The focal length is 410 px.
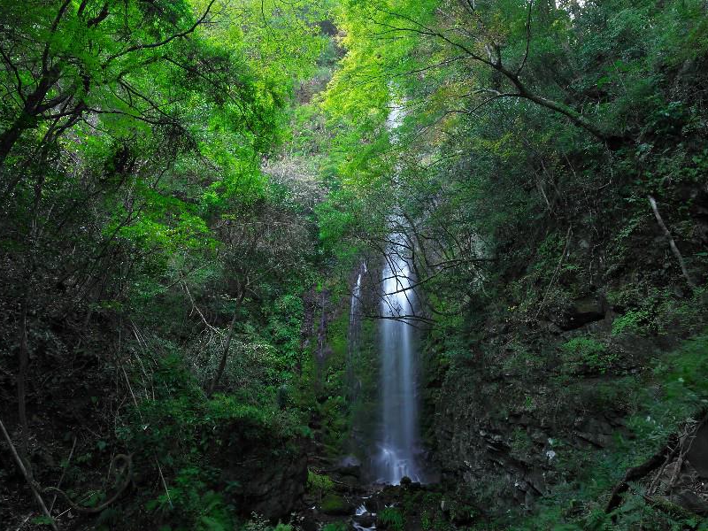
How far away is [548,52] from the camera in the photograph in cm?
775

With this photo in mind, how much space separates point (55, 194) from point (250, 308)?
683 centimetres

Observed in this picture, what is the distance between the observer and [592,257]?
600 centimetres

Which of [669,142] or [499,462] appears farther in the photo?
[499,462]

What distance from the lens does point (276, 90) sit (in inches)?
215

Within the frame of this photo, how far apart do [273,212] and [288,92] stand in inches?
142

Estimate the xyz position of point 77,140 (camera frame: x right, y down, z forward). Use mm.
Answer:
(-4804, -2175, 7116)

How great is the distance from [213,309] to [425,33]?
24.8 ft

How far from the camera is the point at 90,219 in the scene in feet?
17.7

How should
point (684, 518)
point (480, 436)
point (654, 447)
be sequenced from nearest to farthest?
point (684, 518) → point (654, 447) → point (480, 436)

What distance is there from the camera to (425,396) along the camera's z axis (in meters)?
11.1

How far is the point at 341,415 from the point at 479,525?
5.84 m

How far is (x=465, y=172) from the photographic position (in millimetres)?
8491

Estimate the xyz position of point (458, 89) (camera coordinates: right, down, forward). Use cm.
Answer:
(181, -303, 700)

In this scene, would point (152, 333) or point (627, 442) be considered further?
point (152, 333)

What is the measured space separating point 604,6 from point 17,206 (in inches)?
384

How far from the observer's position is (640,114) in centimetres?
566

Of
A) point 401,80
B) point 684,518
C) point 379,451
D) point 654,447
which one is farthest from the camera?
point 379,451

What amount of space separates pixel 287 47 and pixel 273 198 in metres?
5.09

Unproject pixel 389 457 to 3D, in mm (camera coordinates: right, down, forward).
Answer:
(939, 5014, 10622)

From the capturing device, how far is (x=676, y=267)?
479cm

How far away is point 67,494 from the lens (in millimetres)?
4944

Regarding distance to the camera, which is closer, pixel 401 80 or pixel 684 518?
pixel 684 518
